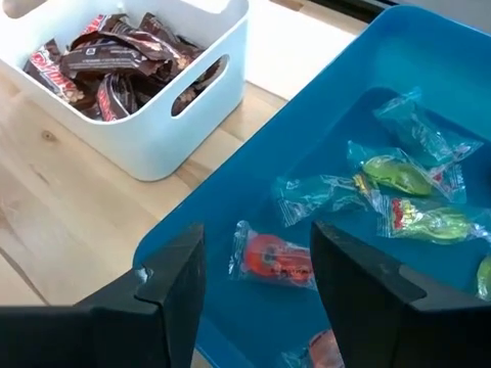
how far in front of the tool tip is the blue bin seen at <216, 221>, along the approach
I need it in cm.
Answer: I'd say 8.7 centimeters.
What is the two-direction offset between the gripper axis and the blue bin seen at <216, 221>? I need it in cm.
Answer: You'd move 2.3 centimeters to the left and 3.8 centimeters down.
